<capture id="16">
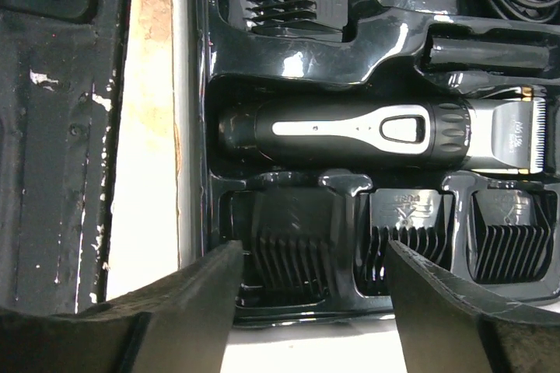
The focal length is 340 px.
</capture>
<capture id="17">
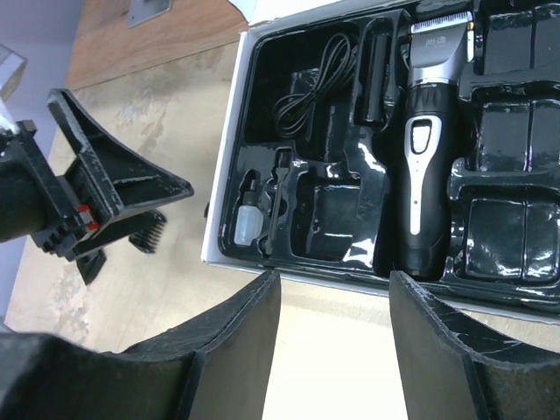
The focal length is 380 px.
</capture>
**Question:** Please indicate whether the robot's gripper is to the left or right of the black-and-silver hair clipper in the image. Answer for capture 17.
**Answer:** left

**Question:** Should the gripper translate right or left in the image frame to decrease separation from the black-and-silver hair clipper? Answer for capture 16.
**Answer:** right

